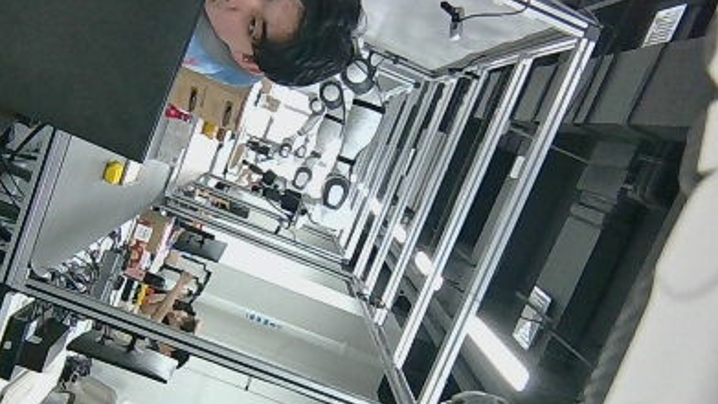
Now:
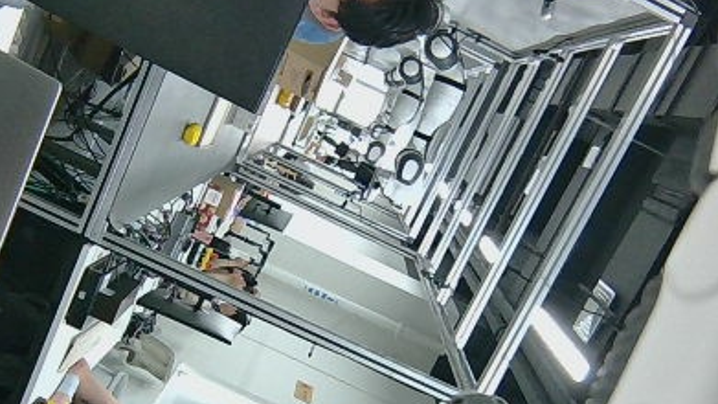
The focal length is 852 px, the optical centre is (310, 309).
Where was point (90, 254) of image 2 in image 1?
[13, 302]
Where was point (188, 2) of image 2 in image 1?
[62, 54]
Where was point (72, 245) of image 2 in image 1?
out of view
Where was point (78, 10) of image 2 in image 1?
out of view
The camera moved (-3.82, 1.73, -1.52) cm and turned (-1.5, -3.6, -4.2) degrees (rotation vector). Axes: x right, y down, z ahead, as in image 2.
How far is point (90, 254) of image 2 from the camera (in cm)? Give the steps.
Same point in image 1: (13, 302)
Lens distortion: small
Without the rotation = (13, 302) rotated by (1.5, 3.6, 4.2) degrees = (74, 261)
Parallax in x = 74 - 90 = -16 px
Pixels from centre = 74 - 310 = -236 px
Depth = (focal length * move right - pixels from centre * move ahead) / parallax = (852 * (-3.82) - (-236) * (-1.52)) / (-16) = (-3254.64 - 358.72) / (-16) = -3613.36 / (-16) = 225.8 cm
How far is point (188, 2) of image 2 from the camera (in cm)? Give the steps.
Same point in image 1: (62, 54)
Lens distortion: small
Without the rotation = (62, 54) rotated by (1.5, 3.6, 4.2) degrees = (137, 18)
Parallax in x = 137 - 188 = -51 px
Pixels from centre = 137 - 310 = -173 px
Depth = (focal length * move right - pixels from centre * move ahead) / parallax = (852 * (-3.82) - (-173) * (-1.52)) / (-51) = (-3254.64 - 262.96) / (-51) = -3517.6 / (-51) = 69.0 cm
